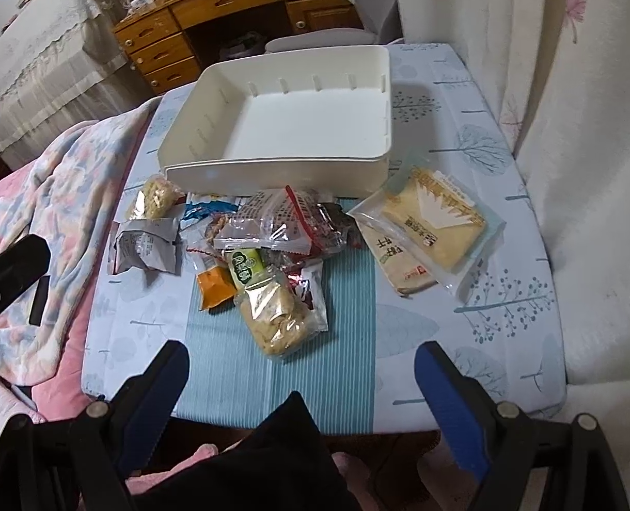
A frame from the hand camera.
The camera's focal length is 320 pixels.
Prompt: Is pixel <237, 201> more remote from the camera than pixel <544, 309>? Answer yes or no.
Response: yes

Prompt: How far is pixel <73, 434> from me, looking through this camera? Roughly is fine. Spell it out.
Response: five centimetres

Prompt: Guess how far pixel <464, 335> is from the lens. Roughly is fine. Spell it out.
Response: thirty-one centimetres

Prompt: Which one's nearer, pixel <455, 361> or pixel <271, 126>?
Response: pixel <455, 361>

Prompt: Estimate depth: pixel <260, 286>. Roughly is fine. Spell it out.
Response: thirty-four centimetres

